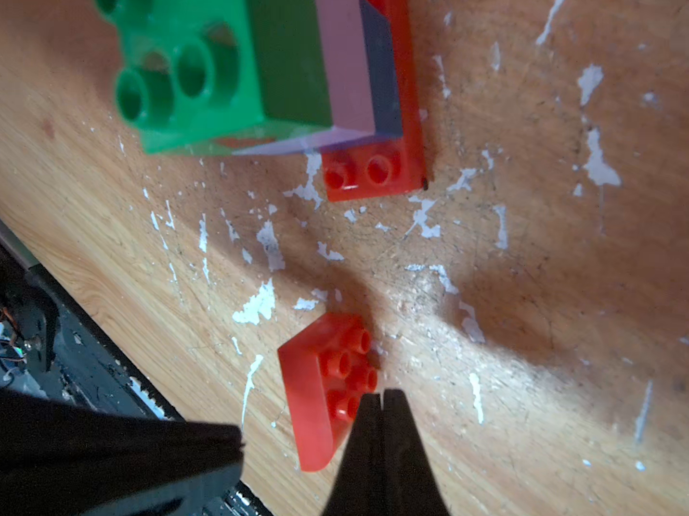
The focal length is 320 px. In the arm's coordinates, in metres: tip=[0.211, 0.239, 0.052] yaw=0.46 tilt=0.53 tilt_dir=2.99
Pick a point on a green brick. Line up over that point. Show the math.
Green brick: at (191, 44)
Spot straight below the gripper: (427, 345)
Error right in the picture ≈ -0.012 m
Error up in the picture ≈ 0.082 m
Picture right, in the arm's axes = (cos(yaw), sin(yaw)) = (cos(0.46), sin(0.46)) = (0.896, 0.444)
Picture up, in the arm's axes = (-sin(yaw), cos(yaw)) = (-0.444, 0.896)
Move = error right × picture right + error up × picture up = -0.012 × (0.896, 0.444) + 0.082 × (-0.444, 0.896) = (-0.047, 0.068) m
New position = tip + move = (0.211, 0.239) + (-0.047, 0.068) = (0.164, 0.307) m
Length of the move = √((-0.047)² + 0.068²) = 0.083 m
Lined up before moving (within 0.02 m)? 0.083 ≥ 0.02, so no
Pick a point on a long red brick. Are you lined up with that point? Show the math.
Long red brick: at (381, 173)
Spot straight below the gripper: (427, 345)
Error right in the picture ≈ -0.010 m
Error up in the picture ≈ 0.063 m
Picture right, in the arm's axes = (cos(yaw), sin(yaw)) = (cos(0.46), sin(0.46)) = (0.896, 0.444)
Picture up, in the arm's axes = (-sin(yaw), cos(yaw)) = (-0.444, 0.896)
Move = error right × picture right + error up × picture up = -0.010 × (0.896, 0.444) + 0.063 × (-0.444, 0.896) = (-0.037, 0.052) m
New position = tip + move = (0.211, 0.239) + (-0.037, 0.052) = (0.174, 0.291) m
Length of the move = √((-0.037)² + 0.052²) = 0.064 m
Lined up (within 0.02 m)? 0.064 ≥ 0.02, so no
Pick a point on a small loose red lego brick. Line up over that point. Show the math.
Small loose red lego brick: at (316, 394)
Spot straight below the gripper: (427, 345)
Error right in the picture ≈ -0.032 m
Error up in the picture ≈ -0.010 m
Picture right, in the arm's axes = (cos(yaw), sin(yaw)) = (cos(0.46), sin(0.46)) = (0.896, 0.444)
Picture up, in the arm's axes = (-sin(yaw), cos(yaw)) = (-0.444, 0.896)
Move = error right × picture right + error up × picture up = -0.032 × (0.896, 0.444) + (-0.010) × (-0.444, 0.896) = (-0.024, -0.023) m
New position = tip + move = (0.211, 0.239) + (-0.024, -0.023) = (0.187, 0.216) m
Length of the move = √((-0.024)² + (-0.023)²) = 0.033 m
Lined up before moving (within 0.02 m)? 0.033 ≥ 0.02, so no
